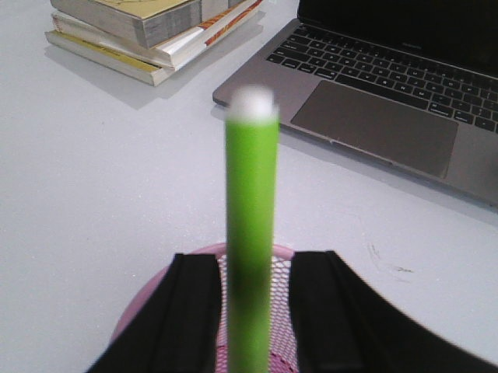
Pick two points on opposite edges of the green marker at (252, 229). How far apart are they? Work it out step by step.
Real span: about 1.2 cm
Opposite edges: (226, 229), (272, 229)
Span in the image = 272 - 226 = 46 px
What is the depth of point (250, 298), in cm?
10.8
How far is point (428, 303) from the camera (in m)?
0.244
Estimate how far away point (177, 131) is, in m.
0.346
